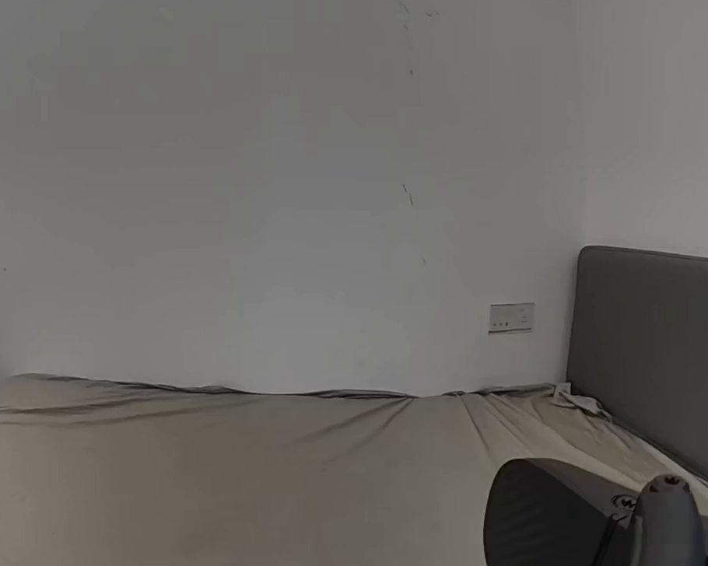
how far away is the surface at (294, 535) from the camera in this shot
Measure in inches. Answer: Looks like 28.9 inches.
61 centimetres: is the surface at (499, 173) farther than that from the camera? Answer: Yes.
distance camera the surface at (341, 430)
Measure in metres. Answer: Looks like 1.179 metres.
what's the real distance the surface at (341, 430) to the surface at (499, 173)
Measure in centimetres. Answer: They're about 93.8 centimetres apart.
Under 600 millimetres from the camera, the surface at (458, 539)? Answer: No.
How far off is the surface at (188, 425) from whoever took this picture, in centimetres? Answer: It's roughly 110.1 centimetres from the lens.
